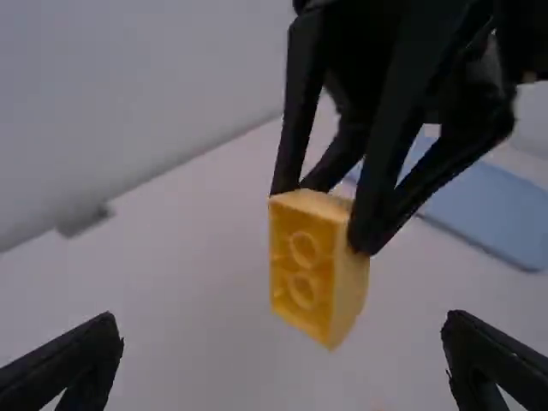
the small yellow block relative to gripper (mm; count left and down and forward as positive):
[-7, 0, 20]
